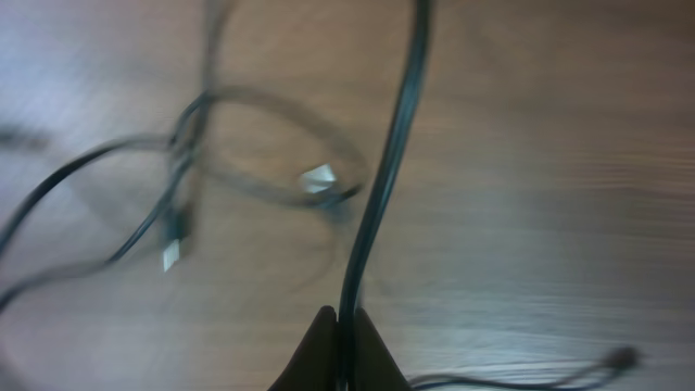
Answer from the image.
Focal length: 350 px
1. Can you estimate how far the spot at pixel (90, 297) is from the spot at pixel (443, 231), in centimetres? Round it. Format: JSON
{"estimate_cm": 20}
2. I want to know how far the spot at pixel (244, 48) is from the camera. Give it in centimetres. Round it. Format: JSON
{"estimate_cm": 19}
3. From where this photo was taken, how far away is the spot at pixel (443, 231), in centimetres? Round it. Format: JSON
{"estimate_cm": 21}
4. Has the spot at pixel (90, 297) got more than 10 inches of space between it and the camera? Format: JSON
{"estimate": false}
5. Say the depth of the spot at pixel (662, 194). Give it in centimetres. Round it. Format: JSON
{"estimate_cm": 23}
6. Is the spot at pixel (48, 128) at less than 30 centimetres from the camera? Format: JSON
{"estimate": true}
